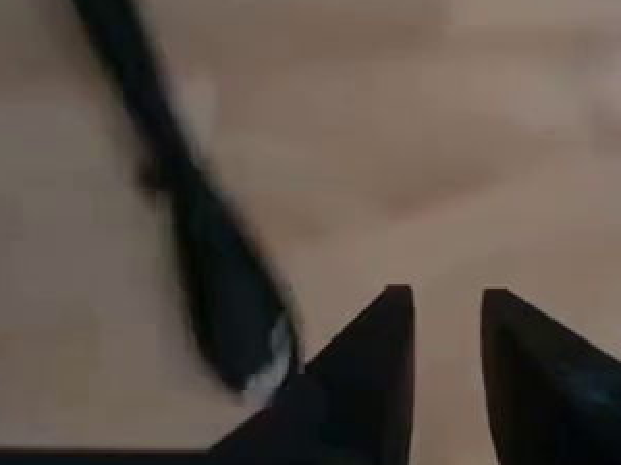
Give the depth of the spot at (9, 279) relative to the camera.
roughly 0.148 meters

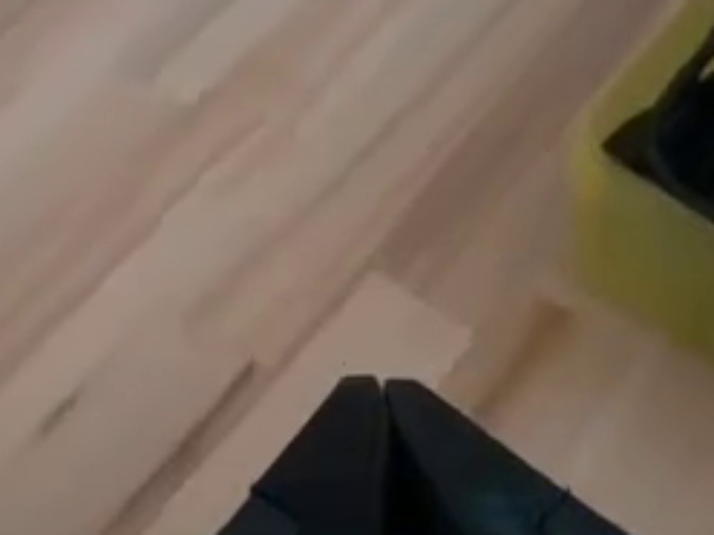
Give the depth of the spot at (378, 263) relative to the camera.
roughly 0.320 meters

